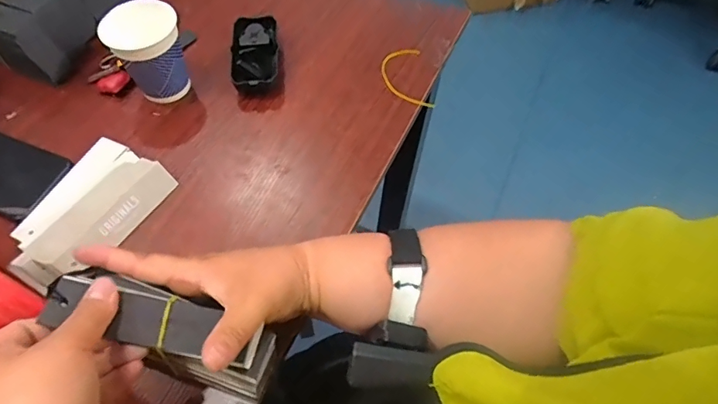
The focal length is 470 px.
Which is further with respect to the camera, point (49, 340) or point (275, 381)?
point (275, 381)

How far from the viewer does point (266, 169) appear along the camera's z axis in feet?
1.569

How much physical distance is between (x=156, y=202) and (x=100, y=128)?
122 mm

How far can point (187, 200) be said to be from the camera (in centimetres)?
46.1

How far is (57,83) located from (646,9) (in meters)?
2.554

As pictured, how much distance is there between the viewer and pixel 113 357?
0.294m

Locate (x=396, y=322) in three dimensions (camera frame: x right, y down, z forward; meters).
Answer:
(0.027, 0.087, 0.336)

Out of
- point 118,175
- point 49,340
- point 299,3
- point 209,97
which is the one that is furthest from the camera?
point 299,3

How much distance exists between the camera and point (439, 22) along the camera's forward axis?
23.31 inches

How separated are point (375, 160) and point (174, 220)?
0.209 m

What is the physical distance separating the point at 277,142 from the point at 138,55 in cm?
15.9

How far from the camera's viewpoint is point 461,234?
35.1 centimetres

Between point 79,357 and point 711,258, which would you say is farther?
point 711,258

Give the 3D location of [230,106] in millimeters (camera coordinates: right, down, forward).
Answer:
(-145, -107, 522)

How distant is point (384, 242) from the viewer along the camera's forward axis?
35.6cm

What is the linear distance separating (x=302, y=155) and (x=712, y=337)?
0.368 m

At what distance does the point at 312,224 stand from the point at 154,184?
15.7 centimetres

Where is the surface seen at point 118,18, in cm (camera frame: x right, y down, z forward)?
(-23.5, -17.9, 45.4)

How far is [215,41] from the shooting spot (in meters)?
0.574

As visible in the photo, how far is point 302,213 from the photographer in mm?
455

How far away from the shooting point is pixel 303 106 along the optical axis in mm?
523

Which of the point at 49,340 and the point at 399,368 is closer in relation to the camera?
the point at 49,340

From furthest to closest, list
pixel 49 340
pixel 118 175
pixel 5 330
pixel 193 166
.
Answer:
1. pixel 193 166
2. pixel 118 175
3. pixel 5 330
4. pixel 49 340
